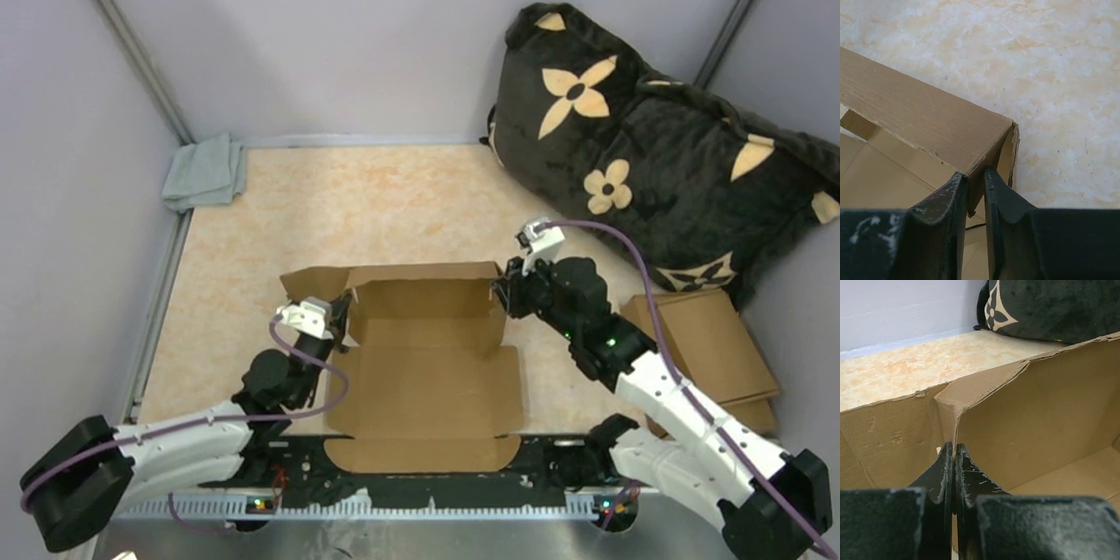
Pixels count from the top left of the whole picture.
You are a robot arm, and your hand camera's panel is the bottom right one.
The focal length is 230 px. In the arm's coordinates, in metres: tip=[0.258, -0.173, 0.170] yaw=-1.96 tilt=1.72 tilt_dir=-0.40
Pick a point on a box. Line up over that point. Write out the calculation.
Box: at (1046, 408)
Going straight down, the gripper lands at: (957, 449)
Offset right in the picture ≈ 0.085 m
Offset up in the picture ≈ 0.075 m
Picture right, in the arm's axes = (cos(yaw), sin(yaw)) = (cos(-1.96), sin(-1.96)) = (-0.379, -0.925)
Picture up, in the arm's axes = (-sin(yaw), cos(yaw)) = (0.925, -0.379)
Move = offset right × picture right + offset up × picture up = 0.085 × (-0.379, -0.925) + 0.075 × (0.925, -0.379) = (0.037, -0.107) m
New position = tip + move = (0.258, -0.173) + (0.037, -0.107) = (0.295, -0.280) m
Distance to move = √(0.037² + (-0.107)²) = 0.113 m
Lined up before the move (within 0.02 m)? 0.113 ≥ 0.02, so no
